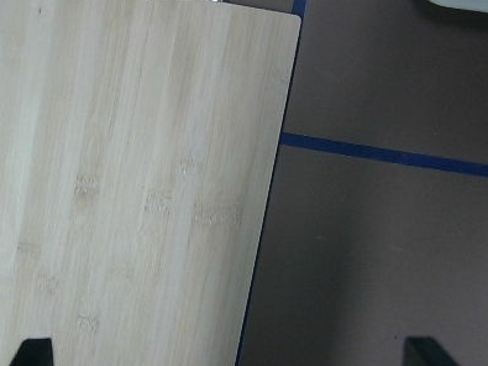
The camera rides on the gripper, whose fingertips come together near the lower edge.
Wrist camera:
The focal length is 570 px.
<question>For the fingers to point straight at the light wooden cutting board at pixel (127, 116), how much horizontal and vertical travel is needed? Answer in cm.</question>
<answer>5 centimetres left and 5 centimetres up.</answer>
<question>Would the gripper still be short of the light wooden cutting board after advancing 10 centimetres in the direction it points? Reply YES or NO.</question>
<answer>YES</answer>
